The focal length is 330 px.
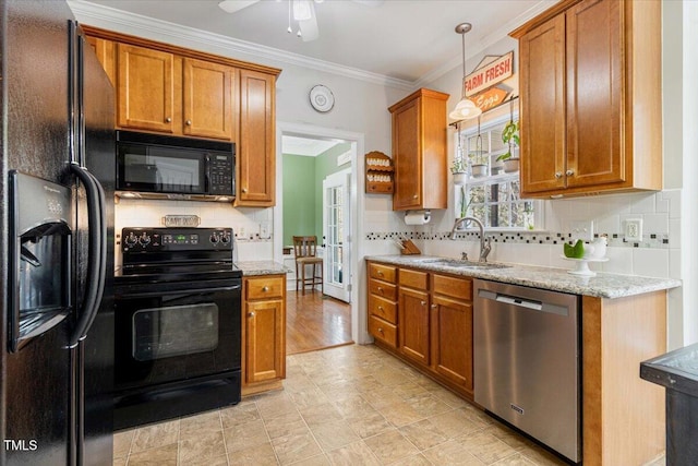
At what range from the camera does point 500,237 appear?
2.78 m

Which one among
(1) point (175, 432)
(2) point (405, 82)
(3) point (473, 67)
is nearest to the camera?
(1) point (175, 432)

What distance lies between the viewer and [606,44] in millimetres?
1771

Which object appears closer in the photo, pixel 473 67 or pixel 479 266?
pixel 479 266

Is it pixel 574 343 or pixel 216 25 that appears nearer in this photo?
pixel 574 343

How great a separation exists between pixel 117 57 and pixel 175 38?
0.70 m

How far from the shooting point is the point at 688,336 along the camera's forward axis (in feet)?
5.70

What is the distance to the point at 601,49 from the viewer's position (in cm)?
180

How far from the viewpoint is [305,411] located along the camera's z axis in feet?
7.30

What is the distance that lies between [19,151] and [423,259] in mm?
2939

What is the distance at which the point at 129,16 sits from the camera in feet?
8.53

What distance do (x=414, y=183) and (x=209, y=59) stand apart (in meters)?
2.05

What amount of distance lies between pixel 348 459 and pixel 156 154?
227 centimetres

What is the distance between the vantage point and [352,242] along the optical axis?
11.7ft

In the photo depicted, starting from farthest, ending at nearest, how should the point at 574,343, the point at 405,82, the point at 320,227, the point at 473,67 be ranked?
the point at 320,227
the point at 405,82
the point at 473,67
the point at 574,343

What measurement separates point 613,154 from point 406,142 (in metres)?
1.92

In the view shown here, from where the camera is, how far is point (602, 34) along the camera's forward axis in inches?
70.4

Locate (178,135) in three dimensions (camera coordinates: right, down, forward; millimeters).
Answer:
(-1247, -709, 2426)

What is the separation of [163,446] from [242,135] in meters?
2.13

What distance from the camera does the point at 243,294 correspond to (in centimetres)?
239

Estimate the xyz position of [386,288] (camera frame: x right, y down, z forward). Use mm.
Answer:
(358, 529, 3158)

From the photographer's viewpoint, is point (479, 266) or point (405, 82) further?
point (405, 82)

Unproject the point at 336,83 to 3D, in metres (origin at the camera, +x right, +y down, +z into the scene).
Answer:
(-0.13, -1.55, 3.43)
